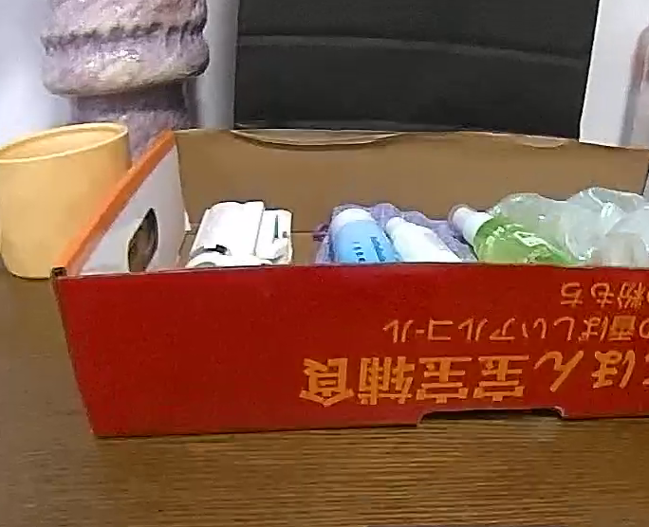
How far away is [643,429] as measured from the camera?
10.41 inches

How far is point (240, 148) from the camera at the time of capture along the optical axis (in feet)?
1.479

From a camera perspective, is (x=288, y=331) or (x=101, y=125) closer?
(x=288, y=331)

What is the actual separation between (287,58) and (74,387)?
0.290 metres

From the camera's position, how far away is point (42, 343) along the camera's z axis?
1.129 feet

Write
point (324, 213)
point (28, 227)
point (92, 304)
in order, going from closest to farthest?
point (92, 304)
point (28, 227)
point (324, 213)

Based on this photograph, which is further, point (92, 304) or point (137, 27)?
point (137, 27)

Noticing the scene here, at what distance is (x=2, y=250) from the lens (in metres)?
0.430

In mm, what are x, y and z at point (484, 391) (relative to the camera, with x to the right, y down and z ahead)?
(61, 49, 263)

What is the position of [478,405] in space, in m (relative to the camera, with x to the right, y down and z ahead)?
(0.059, 0.055, 0.266)

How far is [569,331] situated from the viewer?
0.252 meters

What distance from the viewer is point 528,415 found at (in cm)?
27.6

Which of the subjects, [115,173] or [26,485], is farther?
[115,173]

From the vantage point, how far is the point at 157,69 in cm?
49.9

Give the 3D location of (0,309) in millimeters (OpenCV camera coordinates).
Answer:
(-191, 17, 386)

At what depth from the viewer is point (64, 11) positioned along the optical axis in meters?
0.477

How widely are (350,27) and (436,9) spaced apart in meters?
0.061

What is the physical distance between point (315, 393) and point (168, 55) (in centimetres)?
33.7

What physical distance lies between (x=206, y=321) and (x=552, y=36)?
1.178 ft

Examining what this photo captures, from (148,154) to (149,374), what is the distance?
0.169 m

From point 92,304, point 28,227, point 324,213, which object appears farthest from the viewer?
point 324,213

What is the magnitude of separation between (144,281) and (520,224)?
0.236m

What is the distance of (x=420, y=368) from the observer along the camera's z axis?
10.11 inches
